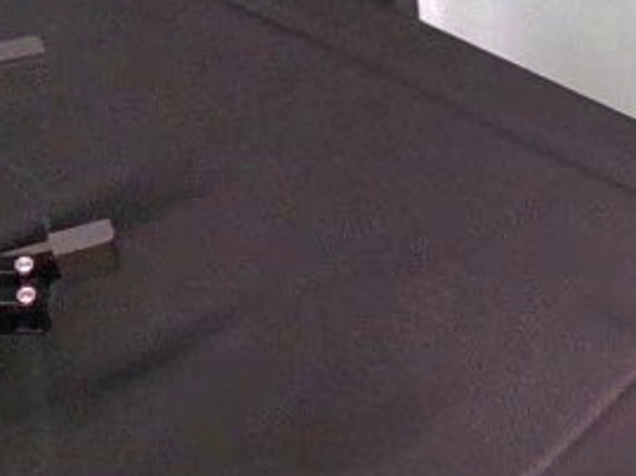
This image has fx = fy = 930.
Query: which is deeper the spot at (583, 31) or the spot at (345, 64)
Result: the spot at (583, 31)
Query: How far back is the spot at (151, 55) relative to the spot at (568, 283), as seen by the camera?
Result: 7.6 inches
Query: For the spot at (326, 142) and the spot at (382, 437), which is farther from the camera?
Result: the spot at (326, 142)
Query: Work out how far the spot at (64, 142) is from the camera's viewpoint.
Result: 20.6 inches
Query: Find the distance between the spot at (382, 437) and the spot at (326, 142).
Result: 7.7 inches
